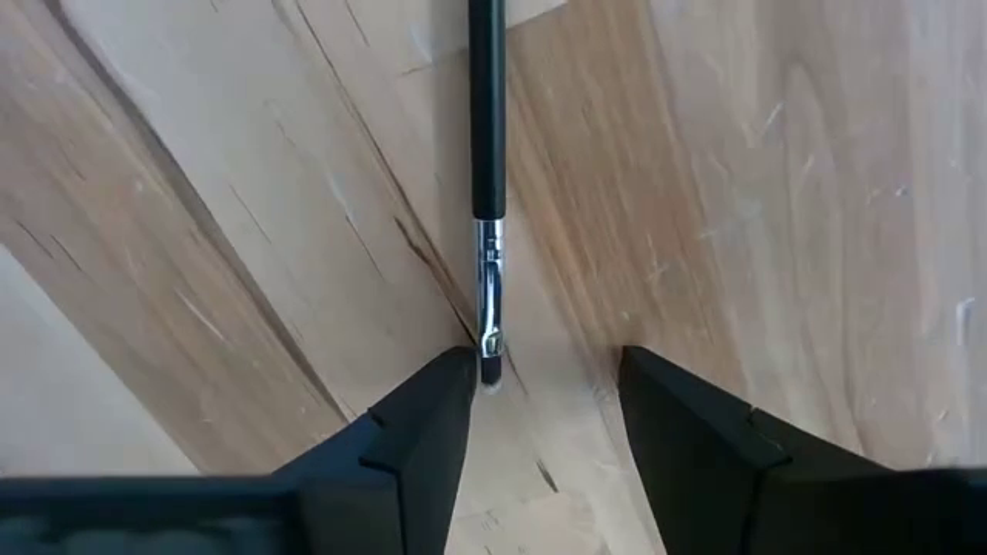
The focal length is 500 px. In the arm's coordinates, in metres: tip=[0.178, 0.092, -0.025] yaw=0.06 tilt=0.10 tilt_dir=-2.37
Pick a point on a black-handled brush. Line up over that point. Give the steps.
Black-handled brush: pixel (486, 139)
Where the gripper would land: (551, 362)
Offset right in the image: about -0.012 m
Offset up in the image: about 0.050 m
Image right, in the arm's axes = (cos(yaw), sin(yaw)) = (cos(0.06), sin(0.06)) = (0.998, 0.060)
Image up, in the arm's axes = (-sin(yaw), cos(yaw)) = (-0.060, 0.998)
Move = offset right * image right + offset up * image up = -0.012 * (0.998, 0.060) + 0.050 * (-0.060, 0.998) = (-0.015, 0.049) m
New position = tip + move = (0.178, 0.092) + (-0.015, 0.049) = (0.163, 0.141) m
Length of the move = sqrt((-0.015)^2 + 0.049^2) = 0.051 m
Lined up to begin with (within 0.02 m)? 0.051 >= 0.02, so no
